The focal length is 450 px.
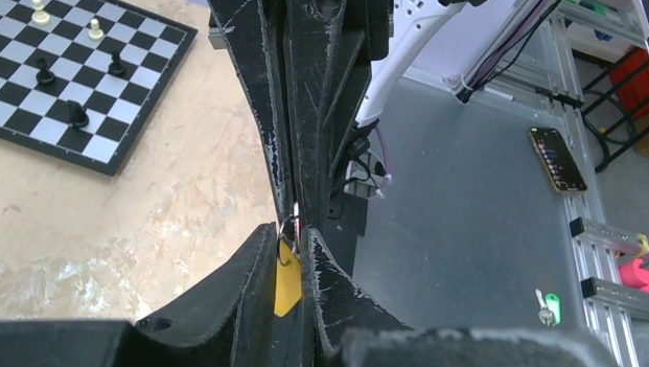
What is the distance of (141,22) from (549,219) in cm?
78.9

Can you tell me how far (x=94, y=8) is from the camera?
715 millimetres

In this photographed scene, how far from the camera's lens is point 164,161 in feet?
2.111

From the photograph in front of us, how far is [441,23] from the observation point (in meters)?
0.494

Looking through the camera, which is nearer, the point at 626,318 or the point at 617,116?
the point at 626,318

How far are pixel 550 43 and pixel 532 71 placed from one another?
155 mm

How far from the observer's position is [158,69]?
695 mm

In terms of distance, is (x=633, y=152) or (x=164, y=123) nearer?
(x=164, y=123)

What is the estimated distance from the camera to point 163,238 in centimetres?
58.9

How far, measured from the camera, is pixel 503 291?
71.1 cm

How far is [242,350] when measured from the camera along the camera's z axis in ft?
0.243

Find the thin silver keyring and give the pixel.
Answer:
(292, 232)

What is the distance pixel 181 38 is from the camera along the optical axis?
0.743m

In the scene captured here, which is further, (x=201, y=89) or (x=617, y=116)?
(x=617, y=116)

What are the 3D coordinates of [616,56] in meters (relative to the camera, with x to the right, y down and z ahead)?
(1.579, -0.687, 2.424)

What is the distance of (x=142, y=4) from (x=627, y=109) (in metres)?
2.435

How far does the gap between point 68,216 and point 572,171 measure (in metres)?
0.866

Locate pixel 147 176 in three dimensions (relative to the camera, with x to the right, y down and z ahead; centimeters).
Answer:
(-24.9, -1.1, 62.5)
